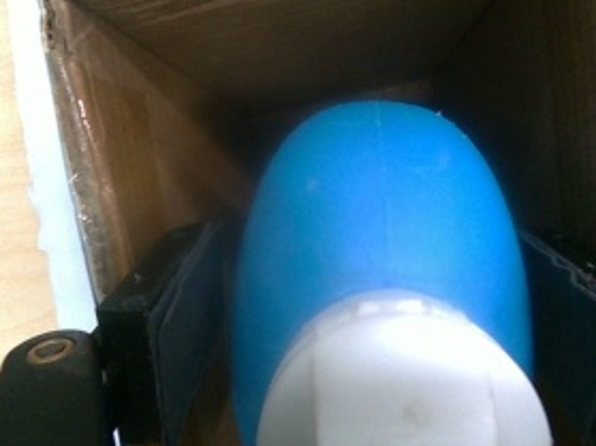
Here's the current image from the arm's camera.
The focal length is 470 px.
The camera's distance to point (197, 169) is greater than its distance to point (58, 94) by 2 in.
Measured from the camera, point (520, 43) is 4 in away.
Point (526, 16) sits 4 in from the camera.
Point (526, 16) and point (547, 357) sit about 3 in from each other.
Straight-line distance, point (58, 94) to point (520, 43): 4 in.
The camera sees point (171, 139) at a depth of 5 in.
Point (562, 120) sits 4 in from the camera.
